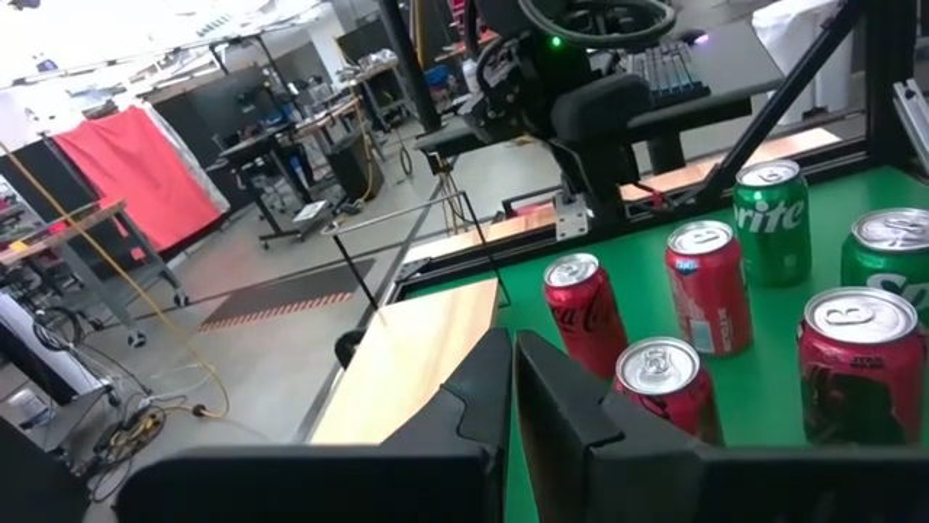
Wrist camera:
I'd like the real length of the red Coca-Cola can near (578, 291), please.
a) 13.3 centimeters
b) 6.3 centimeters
a)
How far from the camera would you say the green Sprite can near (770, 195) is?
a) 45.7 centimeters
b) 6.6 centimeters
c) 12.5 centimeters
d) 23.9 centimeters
a)
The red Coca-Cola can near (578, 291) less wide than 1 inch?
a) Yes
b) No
b)
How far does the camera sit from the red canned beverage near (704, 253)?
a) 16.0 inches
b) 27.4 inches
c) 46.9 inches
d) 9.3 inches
a)
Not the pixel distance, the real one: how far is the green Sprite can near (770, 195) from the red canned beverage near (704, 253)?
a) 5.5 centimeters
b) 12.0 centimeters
b)
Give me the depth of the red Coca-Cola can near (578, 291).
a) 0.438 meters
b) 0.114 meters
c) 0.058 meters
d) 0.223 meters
a)
